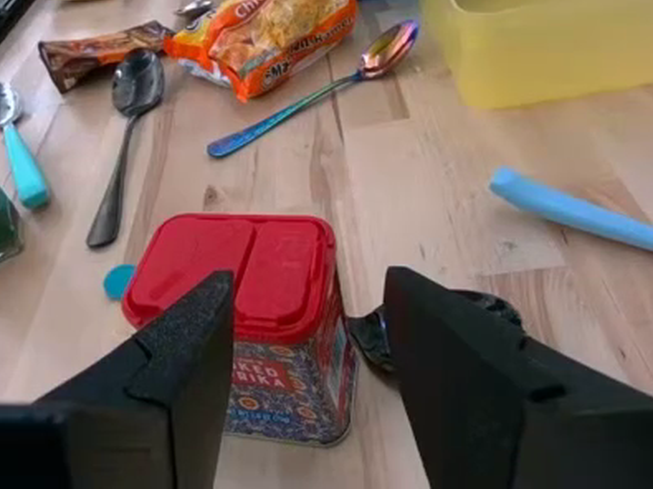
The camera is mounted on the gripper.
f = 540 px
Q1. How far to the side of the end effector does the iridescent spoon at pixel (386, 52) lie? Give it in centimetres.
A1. 7.6 centimetres right.

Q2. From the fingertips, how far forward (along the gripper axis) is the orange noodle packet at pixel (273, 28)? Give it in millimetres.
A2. 306 millimetres.

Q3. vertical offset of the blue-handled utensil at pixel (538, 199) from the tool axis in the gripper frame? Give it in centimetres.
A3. 3.0 centimetres down.

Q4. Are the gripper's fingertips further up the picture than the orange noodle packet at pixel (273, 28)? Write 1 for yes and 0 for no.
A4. 0.

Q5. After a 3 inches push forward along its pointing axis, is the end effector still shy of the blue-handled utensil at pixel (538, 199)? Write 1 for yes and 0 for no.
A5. 1

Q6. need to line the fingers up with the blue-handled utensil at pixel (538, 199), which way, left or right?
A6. Right.

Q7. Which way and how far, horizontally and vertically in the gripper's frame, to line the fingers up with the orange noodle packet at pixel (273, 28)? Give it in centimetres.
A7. 0.2 centimetres left; 3.8 centimetres up.

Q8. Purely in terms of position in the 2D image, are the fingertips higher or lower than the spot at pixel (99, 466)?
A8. Higher.

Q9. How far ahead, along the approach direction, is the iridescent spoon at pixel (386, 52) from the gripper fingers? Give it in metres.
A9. 0.289 metres.

